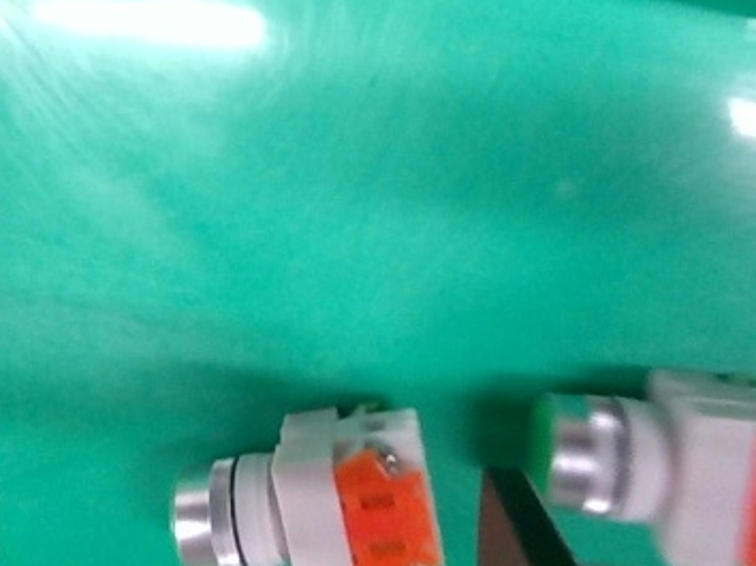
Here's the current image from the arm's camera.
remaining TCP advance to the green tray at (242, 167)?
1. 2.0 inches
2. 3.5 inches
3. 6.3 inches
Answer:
1
